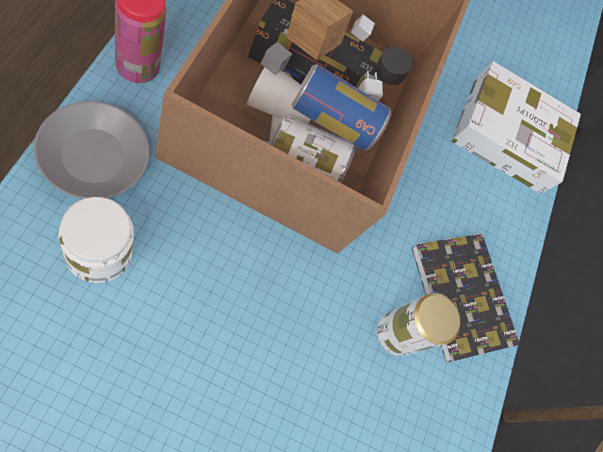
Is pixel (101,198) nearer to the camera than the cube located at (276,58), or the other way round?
pixel (101,198)
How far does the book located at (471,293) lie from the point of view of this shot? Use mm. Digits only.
880
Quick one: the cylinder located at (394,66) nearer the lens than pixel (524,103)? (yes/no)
Yes
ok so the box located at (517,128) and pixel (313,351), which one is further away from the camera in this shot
box located at (517,128)
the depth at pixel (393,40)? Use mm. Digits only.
991
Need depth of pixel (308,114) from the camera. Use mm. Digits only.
763
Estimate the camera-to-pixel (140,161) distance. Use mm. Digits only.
792
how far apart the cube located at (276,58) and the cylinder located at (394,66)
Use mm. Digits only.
172
